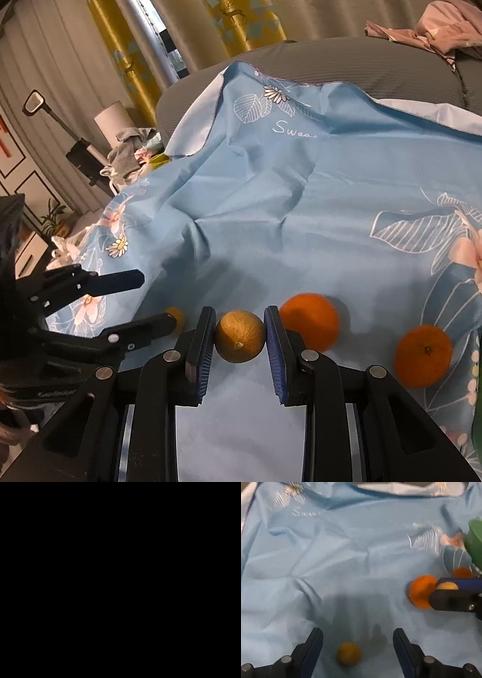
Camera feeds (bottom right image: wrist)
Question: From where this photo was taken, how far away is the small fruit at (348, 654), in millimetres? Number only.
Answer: 129

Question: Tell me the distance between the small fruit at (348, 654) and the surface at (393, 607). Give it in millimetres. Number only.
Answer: 89

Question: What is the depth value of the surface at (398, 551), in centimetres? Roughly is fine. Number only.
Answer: 23

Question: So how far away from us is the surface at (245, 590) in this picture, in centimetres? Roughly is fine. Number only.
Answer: 18

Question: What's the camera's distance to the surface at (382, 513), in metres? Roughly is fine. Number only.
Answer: 0.38

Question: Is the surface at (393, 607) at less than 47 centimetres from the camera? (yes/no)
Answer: Yes.

